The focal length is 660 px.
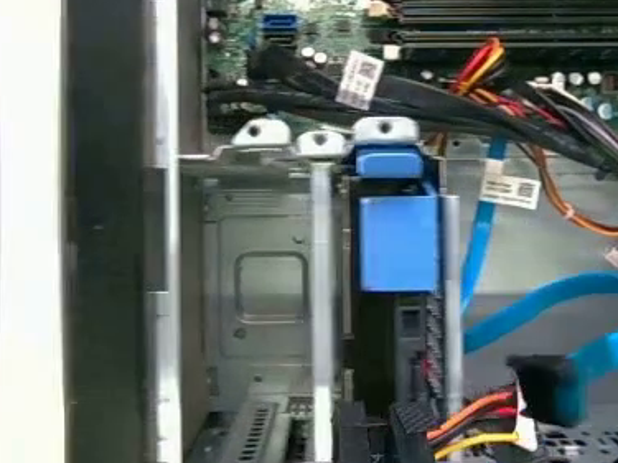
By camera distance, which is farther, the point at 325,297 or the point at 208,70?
the point at 208,70

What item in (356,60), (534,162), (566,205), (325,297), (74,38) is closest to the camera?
(74,38)

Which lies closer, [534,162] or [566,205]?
[534,162]

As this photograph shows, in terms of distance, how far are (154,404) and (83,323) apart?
2.8 centimetres

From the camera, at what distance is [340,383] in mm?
189

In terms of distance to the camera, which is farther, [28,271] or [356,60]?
[28,271]

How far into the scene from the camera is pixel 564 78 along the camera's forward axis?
0.311m

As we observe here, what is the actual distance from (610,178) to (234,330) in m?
0.207

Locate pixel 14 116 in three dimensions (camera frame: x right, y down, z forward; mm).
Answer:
(-154, -60, 343)

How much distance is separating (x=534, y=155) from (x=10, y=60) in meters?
0.268

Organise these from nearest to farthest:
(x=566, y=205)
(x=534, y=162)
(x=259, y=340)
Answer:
1. (x=534, y=162)
2. (x=566, y=205)
3. (x=259, y=340)

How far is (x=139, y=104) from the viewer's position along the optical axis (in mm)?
165

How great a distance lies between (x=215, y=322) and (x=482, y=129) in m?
0.167

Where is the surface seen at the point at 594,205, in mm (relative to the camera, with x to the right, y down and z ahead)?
(146, -13, 328)

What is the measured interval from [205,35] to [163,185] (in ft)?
0.541

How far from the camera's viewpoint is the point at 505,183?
0.909 ft

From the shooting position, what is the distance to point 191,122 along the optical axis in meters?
0.281

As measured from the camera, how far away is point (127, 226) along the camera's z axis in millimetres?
166

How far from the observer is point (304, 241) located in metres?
0.337

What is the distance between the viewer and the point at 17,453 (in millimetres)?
354

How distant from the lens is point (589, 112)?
0.263 m

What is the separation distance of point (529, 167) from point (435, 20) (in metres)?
0.085

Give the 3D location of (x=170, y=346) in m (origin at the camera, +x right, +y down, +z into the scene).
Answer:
(-0.036, 0.030, 0.175)
